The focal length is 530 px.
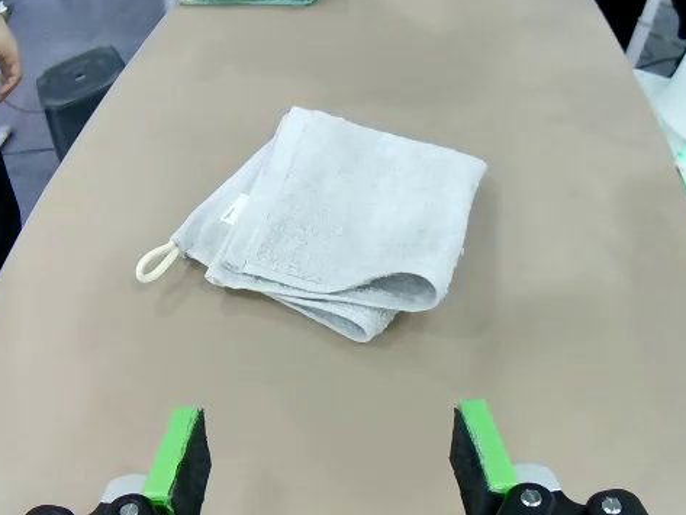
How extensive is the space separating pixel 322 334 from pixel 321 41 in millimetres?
366

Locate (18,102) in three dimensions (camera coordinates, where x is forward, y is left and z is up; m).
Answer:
(1.936, 1.416, 0.699)

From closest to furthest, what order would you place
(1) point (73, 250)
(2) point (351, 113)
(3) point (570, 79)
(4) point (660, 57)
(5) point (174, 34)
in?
(1) point (73, 250)
(2) point (351, 113)
(3) point (570, 79)
(5) point (174, 34)
(4) point (660, 57)

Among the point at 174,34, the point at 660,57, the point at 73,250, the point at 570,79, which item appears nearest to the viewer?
the point at 73,250

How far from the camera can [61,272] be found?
36.8cm

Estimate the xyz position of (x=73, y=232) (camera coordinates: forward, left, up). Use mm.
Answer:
(391, 220, 22)

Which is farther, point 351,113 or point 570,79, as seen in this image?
point 570,79

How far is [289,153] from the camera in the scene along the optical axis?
1.427 feet

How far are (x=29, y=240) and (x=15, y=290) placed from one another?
1.99 inches

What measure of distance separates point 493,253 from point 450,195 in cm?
5.5

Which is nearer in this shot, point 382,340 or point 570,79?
point 382,340

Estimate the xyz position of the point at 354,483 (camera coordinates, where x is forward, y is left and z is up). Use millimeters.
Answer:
(286, -7, -131)

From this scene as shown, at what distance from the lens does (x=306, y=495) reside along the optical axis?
0.921 ft

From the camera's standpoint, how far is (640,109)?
0.517 meters

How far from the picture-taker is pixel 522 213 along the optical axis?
1.352 feet

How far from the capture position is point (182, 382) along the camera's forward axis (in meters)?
0.320

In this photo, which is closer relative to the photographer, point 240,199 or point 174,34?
point 240,199

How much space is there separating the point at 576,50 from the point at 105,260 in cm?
58.1

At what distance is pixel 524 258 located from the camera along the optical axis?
15.17 inches

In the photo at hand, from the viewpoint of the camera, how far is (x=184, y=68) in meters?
0.529

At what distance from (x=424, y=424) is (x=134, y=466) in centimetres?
18.0

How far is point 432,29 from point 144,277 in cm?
44.2

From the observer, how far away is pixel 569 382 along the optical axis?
326 mm
